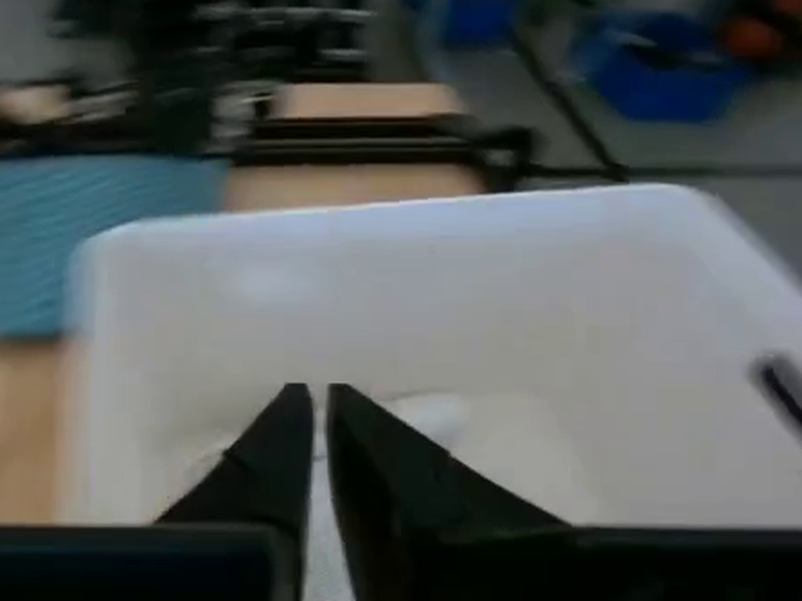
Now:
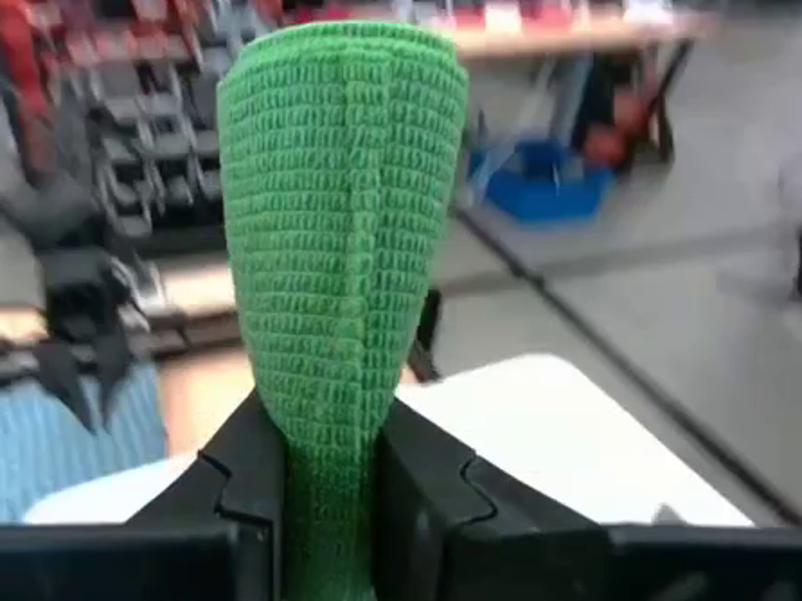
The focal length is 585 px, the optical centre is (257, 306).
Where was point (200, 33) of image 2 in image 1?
out of view
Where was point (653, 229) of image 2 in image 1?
[778, 145]
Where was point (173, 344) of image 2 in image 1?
[247, 148]
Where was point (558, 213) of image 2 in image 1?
[672, 110]
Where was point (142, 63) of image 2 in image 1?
out of view
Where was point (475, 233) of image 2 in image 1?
[572, 118]
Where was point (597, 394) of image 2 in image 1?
[744, 227]
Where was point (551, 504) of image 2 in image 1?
on the gripper
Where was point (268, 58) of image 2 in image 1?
out of view
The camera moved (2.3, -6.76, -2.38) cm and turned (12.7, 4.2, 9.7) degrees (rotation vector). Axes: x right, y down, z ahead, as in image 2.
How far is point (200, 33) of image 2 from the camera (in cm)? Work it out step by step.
Same point in image 1: out of view, so can't triangulate
Depth by eye ≈ 187.6 cm
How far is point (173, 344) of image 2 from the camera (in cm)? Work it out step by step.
Same point in image 1: (247, 148)
Lens distortion: small
With the camera's turn undone = (247, 148) rotated by (-12.7, -4.2, -9.7) degrees = (190, 288)
Parallax in y = 288 - 344 = -56 px
Pixels from centre = 288 - 306 = -18 px
Depth = (focal length · move down - pixels from centre · move ahead) / parallax = (585 · (-6.76) - (-18) · (-2.38)) / (-56) = (-3954.6 - 42.84) / (-56) = -3997.44 / (-56) = 71.4 cm
